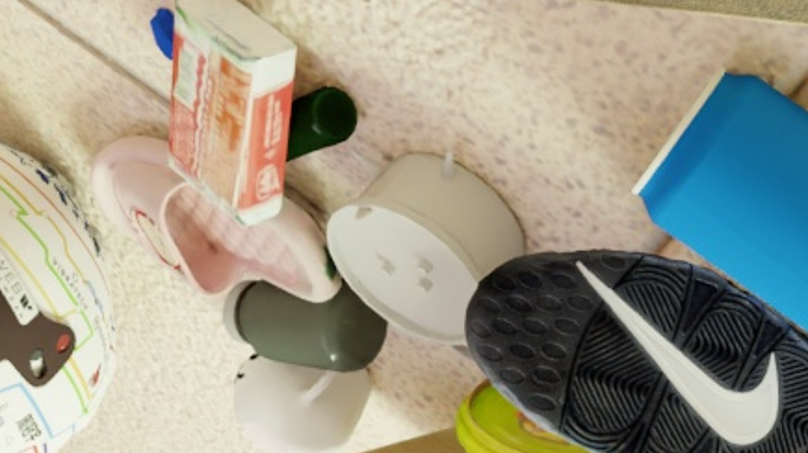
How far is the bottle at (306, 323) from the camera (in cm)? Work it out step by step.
Opposite edges: (222, 321), (388, 325)
True size across the view: about 10.7 cm
Size in the image = sqrt((388 - 222)^2 + (325 - 321)^2) = 166 px
Focal length: about 1700 px
Distance = focal length * true size / size in the image = 1700 * 10.7 / 166 = 109.6 cm
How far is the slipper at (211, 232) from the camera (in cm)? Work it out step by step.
Opposite edges: (90, 173), (339, 289)
True size across the view: about 17.4 cm
Size in the image = sqrt((339 - 90)^2 + (289 - 173)^2) = 275 px
Distance = focal length * true size / size in the image = 1700 * 17.4 / 275 = 107.6 cm
